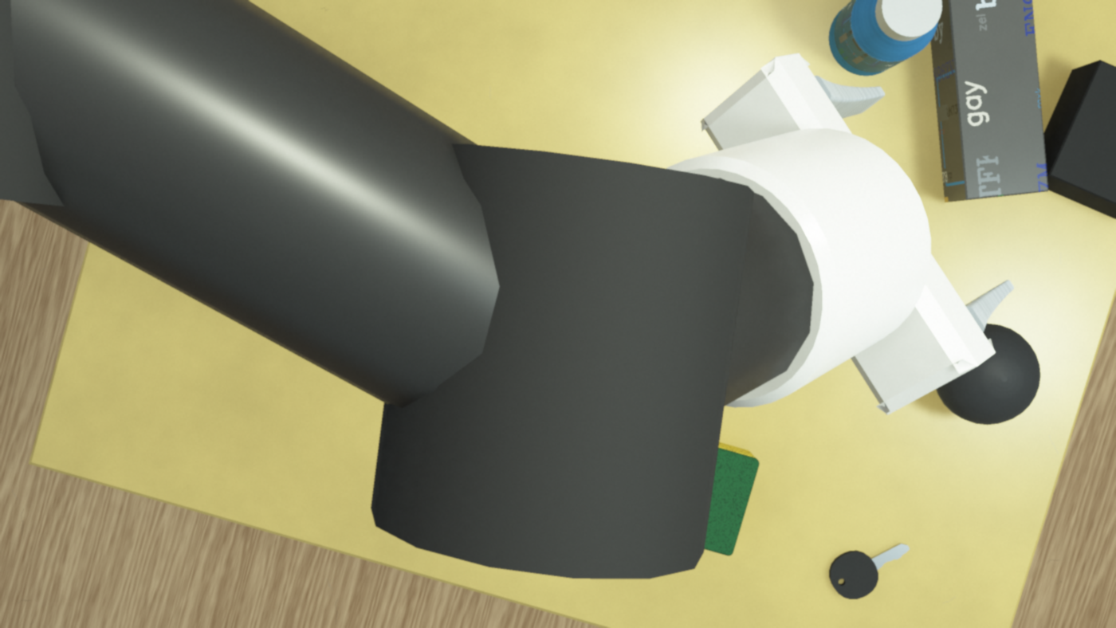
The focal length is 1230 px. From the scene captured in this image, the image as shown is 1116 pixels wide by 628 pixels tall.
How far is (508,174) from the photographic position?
0.838ft

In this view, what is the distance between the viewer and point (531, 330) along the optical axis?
0.833 feet

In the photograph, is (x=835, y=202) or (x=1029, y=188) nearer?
(x=835, y=202)

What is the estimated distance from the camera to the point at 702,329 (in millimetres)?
267

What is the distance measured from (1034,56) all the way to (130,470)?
562mm

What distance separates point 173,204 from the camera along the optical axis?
0.241 meters

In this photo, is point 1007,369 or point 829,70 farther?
point 829,70

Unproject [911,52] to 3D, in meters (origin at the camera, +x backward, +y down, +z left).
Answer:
(-0.638, -0.136, -0.184)

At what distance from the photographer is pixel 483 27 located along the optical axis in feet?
2.308

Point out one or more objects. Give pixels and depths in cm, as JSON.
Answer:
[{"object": "key", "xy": [861, 571], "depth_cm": 71.6}]

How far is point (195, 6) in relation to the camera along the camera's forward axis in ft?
0.798

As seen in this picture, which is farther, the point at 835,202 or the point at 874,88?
the point at 874,88

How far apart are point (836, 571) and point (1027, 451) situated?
5.20 inches

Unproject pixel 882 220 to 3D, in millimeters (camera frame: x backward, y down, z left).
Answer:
(-349, -27, -92)

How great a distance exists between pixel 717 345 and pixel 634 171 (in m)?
0.046

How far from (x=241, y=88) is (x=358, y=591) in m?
1.205

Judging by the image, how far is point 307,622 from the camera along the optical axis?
1.382 metres

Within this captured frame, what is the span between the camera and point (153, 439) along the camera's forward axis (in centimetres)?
71.6
